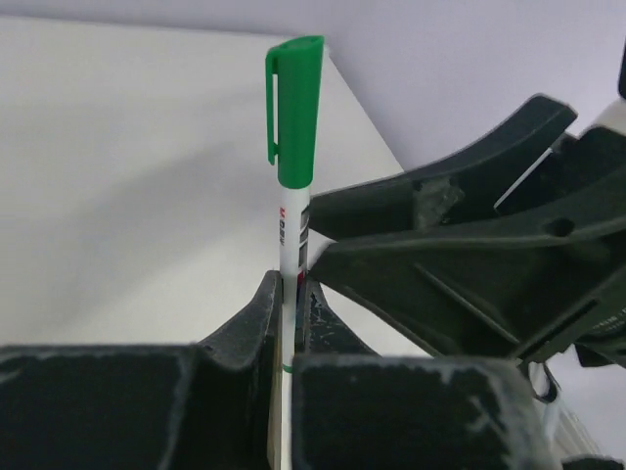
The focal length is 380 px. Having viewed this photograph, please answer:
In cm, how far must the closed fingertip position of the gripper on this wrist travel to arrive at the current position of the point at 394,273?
3.3

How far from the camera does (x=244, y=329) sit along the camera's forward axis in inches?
3.60

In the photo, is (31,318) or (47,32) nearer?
(31,318)

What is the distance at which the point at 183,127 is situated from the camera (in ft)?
1.42

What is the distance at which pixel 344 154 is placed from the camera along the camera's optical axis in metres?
0.62

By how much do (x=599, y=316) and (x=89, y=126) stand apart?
1.345ft

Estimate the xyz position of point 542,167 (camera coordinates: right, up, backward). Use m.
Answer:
(0.099, 0.030, -0.163)

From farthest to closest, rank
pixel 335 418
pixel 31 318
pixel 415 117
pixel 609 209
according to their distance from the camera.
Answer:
pixel 415 117 > pixel 31 318 > pixel 609 209 > pixel 335 418

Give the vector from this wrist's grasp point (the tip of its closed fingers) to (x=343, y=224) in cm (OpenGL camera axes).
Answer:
(1.2, 2.4, -1.3)

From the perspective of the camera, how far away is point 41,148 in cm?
32.6

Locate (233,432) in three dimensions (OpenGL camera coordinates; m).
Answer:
(-0.011, -0.027, -0.053)

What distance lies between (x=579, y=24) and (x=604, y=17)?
0.03 m

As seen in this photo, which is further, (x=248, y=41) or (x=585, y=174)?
(x=248, y=41)

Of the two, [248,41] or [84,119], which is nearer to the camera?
[84,119]

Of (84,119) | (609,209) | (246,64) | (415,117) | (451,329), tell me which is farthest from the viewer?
(415,117)

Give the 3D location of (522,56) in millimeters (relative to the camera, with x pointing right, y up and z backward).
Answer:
(326, 280, -585)

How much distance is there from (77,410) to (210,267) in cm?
35.8

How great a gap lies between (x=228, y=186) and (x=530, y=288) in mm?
356

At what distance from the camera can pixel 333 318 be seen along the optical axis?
3.90 inches

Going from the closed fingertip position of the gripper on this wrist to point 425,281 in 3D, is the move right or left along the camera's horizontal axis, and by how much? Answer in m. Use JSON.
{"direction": "right", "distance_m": 0.039}

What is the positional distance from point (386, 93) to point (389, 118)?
0.156 ft

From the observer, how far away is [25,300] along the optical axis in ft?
0.90

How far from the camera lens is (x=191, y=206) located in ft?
1.30

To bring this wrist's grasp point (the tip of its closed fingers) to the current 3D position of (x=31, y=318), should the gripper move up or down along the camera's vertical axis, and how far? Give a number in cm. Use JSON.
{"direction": "down", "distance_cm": 3.9}

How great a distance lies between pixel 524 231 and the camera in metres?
0.12

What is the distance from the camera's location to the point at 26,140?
321 millimetres

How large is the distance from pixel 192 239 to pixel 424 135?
19.91 inches
